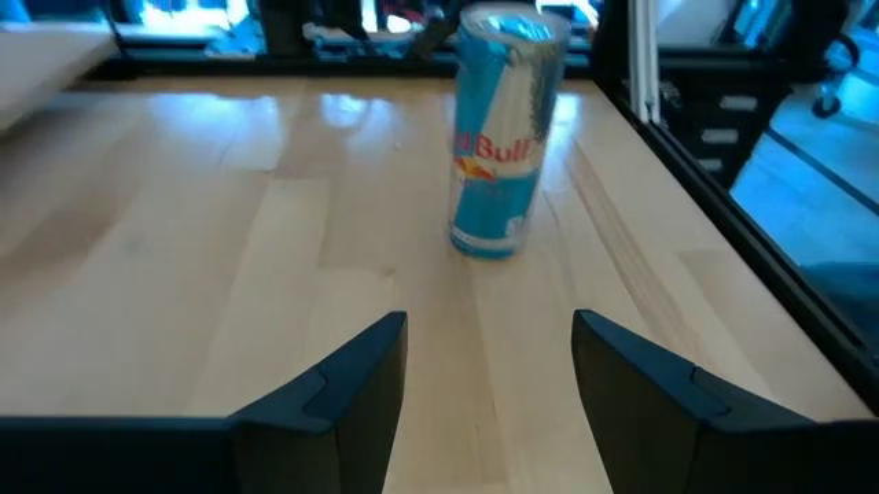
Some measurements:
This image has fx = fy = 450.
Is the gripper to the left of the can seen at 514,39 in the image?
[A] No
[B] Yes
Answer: B
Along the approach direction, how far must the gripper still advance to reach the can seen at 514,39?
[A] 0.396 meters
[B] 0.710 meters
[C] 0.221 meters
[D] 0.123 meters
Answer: D
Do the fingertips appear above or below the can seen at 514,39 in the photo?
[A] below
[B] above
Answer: A
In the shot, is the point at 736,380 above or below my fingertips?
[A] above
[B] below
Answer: B
